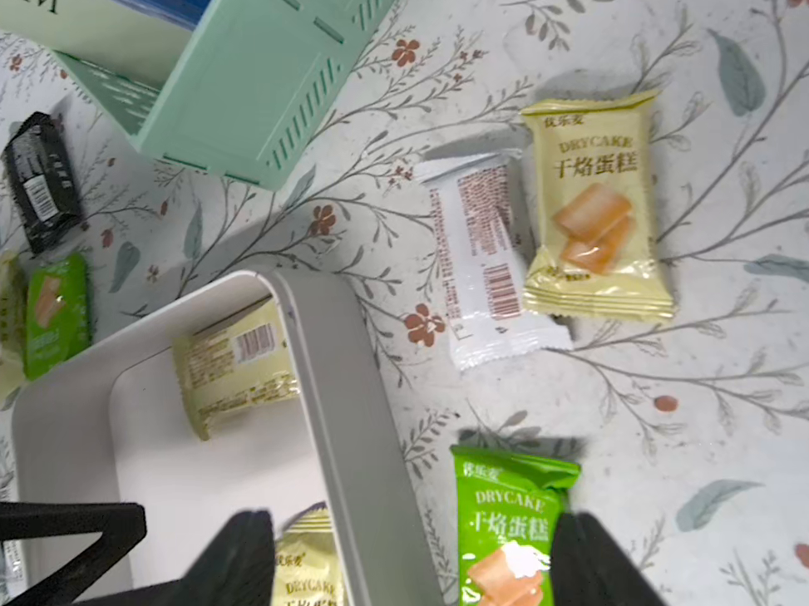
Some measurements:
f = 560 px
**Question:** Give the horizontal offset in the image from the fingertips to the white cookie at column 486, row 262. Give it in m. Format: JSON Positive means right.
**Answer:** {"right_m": 0.028}

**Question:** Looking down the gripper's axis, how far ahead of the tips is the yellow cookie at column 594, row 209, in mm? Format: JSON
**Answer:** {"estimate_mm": 135}

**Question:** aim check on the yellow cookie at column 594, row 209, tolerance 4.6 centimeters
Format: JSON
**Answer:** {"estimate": false}

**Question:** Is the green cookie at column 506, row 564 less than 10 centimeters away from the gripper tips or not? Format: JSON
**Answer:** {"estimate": false}

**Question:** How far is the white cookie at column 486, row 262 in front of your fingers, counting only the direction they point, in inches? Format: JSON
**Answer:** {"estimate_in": 5.6}

